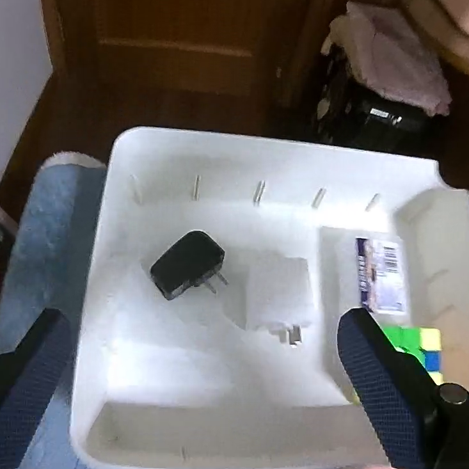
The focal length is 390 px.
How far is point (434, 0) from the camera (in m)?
0.645
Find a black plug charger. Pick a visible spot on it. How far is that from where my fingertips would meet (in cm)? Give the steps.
Where the fingertips would meet: at (199, 311), depth ≈ 13.1 cm
Black plug charger: at (187, 264), depth ≈ 31.0 cm
Forward = object depth − fingertip depth = 31.0 − 13.1 = 17.9 cm
Right of the fingertips ≈ -1.0 cm
Down from the fingertips ≈ 1.0 cm
Straight-line distance = √(forward² + right² + down²) = √(17.9² + (-1.0)² + 1.0²) = 18.0 cm
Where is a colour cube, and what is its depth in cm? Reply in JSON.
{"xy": [423, 345], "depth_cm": 25.3}
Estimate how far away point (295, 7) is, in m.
1.058
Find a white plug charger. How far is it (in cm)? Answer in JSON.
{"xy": [276, 294], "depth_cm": 29.9}
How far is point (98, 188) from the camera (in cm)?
36.8
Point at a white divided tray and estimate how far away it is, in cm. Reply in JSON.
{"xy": [264, 146], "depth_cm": 30.8}
